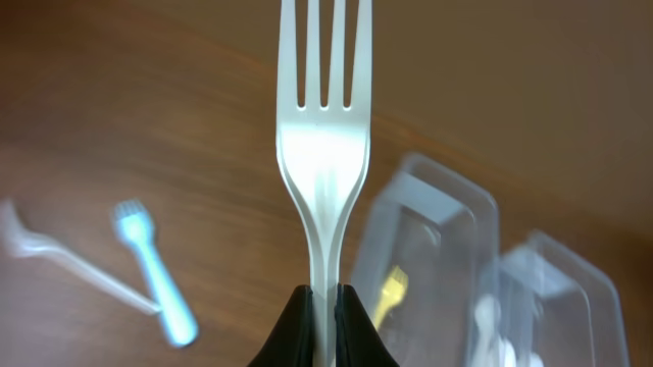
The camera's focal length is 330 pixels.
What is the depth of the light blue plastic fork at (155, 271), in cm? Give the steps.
Real size ~ 15.6 cm
Edges: (122, 203), (189, 341)
Size in pixels = sqrt((189 - 122)**2 + (341 - 203)**2) = 153 px
Depth = focal length * real size / size in pixels = 330 * 15.6 / 153 = 33.6 cm
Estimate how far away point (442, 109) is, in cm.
53.0
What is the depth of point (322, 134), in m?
0.09
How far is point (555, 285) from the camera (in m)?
0.45
